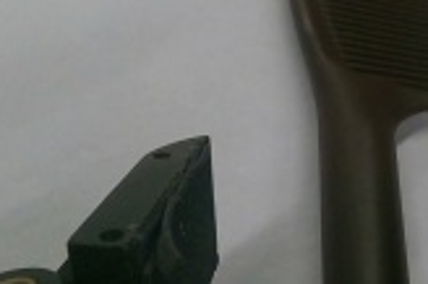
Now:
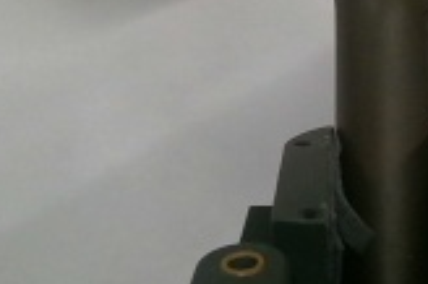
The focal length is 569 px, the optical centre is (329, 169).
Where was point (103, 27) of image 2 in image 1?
out of view
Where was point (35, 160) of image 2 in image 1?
out of view
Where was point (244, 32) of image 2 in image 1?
out of view
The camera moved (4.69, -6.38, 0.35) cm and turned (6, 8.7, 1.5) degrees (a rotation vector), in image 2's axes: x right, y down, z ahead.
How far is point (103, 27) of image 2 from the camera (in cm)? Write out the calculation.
In image 1: out of view, so can't triangulate
Depth ≈ 22.6 cm
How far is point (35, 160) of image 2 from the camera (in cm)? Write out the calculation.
In image 1: out of view, so can't triangulate
Depth ≈ 18.6 cm
